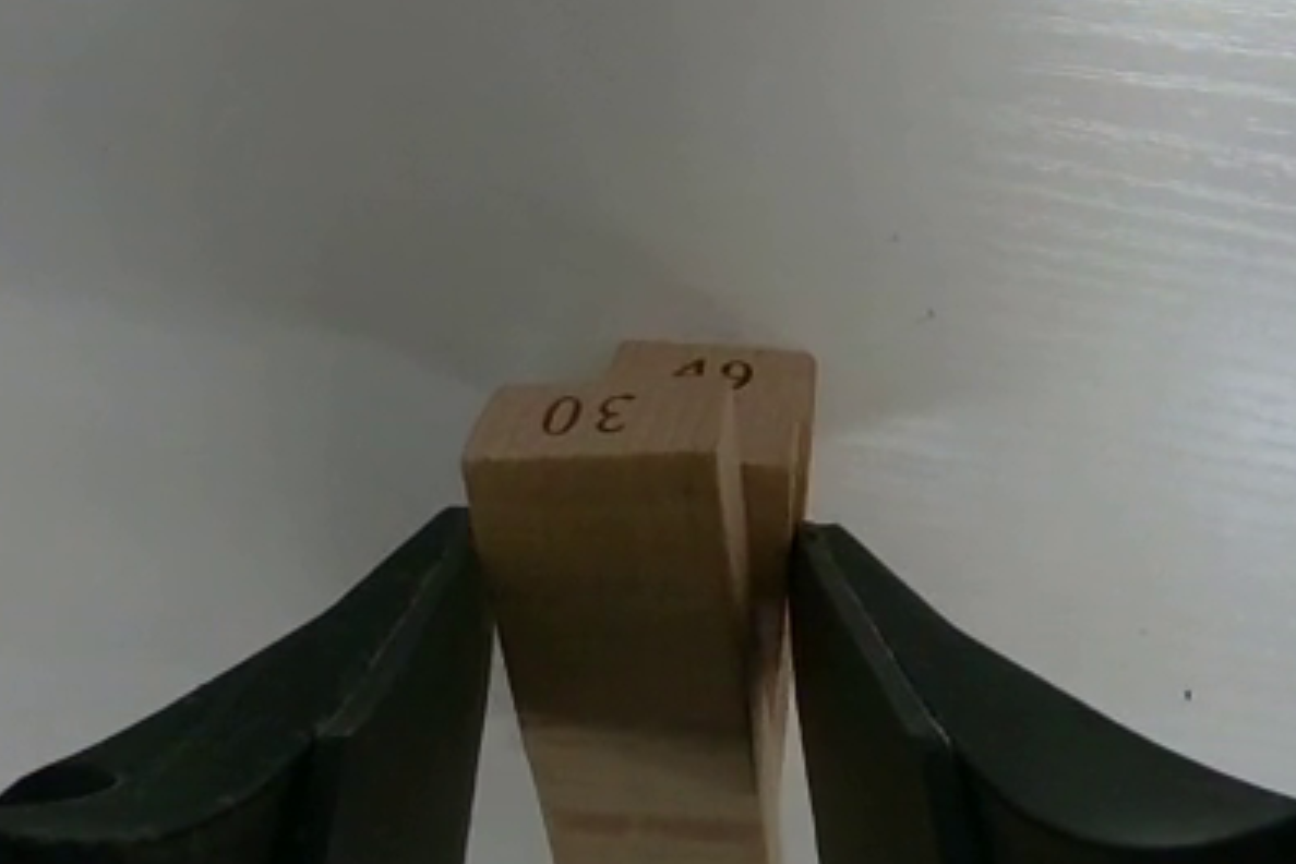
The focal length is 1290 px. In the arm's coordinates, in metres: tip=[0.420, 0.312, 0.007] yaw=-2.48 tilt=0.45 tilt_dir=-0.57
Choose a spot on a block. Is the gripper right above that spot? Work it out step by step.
Block: pixel (643, 656)
Spot straight below the gripper: (631, 546)
Gap right in the image ≈ 0.005 m
Gap up in the image ≈ 0.001 m
Image right, in the arm's axes = (cos(yaw), sin(yaw)) = (cos(-2.48), sin(-2.48)) = (-0.789, -0.614)
Image up, in the arm's axes = (-sin(yaw), cos(yaw)) = (0.614, -0.789)
Move = gap right · image right + gap up · image up = 0.005 · (-0.789, -0.614) + 0.001 · (0.614, -0.789) = (-0.003, -0.004) m
Target = tip + move = (0.420, 0.312) + (-0.003, -0.004) = (0.417, 0.308) m
Length of the move = √((-0.003)² + (-0.004)²) = 0.005 m
Lined up (within 0.02 m)? 0.005 < 0.02, so yes
